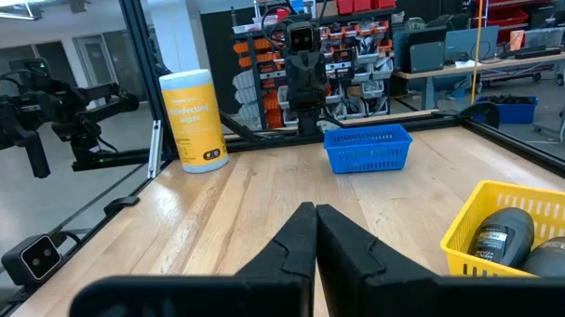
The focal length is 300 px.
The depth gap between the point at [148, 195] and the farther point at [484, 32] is 1.40 m.
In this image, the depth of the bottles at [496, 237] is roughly 0.28 m.
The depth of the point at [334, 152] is 0.53 m.
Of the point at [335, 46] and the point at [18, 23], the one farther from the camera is the point at [18, 23].
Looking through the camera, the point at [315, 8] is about 2.01 m away.
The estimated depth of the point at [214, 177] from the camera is 0.62 m.
